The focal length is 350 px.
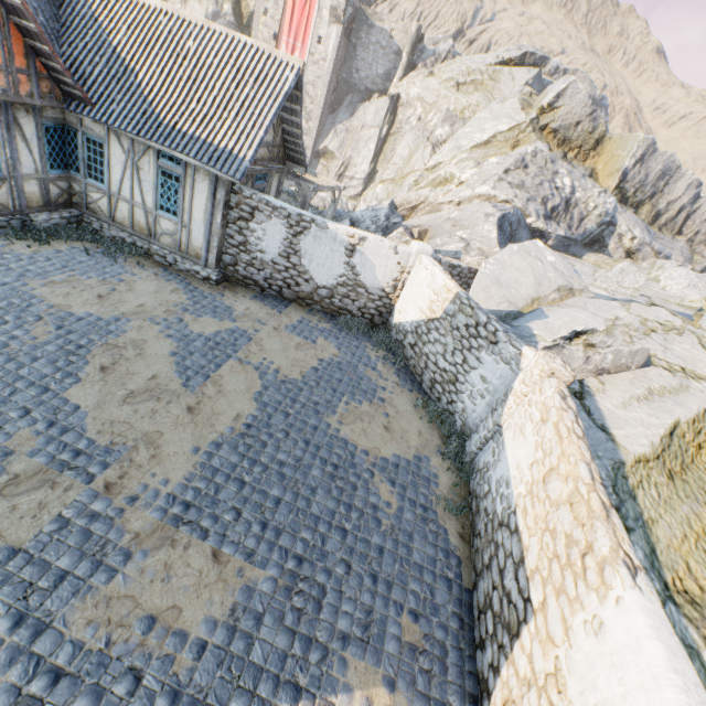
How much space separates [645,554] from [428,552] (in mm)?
3389

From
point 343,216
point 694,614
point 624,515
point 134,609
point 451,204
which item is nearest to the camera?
point 134,609

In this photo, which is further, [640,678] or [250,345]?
[250,345]

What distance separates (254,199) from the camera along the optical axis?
1034 cm

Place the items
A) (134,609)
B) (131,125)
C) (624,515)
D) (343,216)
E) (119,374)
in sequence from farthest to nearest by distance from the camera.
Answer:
(343,216) → (131,125) → (119,374) → (624,515) → (134,609)

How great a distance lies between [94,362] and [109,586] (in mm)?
4529

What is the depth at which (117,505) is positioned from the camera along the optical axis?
5340 mm

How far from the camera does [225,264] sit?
1146 centimetres

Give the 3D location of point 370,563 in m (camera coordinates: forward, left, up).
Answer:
(5.95, -0.29, -3.54)

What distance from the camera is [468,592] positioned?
6.11 metres

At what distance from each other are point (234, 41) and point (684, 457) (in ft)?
49.2

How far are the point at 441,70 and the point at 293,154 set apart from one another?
31245 millimetres

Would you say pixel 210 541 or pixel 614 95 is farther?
pixel 614 95

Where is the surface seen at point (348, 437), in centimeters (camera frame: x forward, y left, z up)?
(806, 11, -193)

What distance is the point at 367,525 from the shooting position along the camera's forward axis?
6480 millimetres

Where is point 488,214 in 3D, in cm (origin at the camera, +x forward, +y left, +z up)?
(1592, -610, 624)

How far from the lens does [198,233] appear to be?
35.4 ft

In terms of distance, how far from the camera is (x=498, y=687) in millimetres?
4695

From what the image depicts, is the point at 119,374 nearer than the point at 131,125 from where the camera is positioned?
Yes

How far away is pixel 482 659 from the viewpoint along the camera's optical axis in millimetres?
5203

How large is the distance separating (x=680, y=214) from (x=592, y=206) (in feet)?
32.8

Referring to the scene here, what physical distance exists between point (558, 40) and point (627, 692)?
296ft

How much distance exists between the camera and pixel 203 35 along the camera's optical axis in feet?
32.2
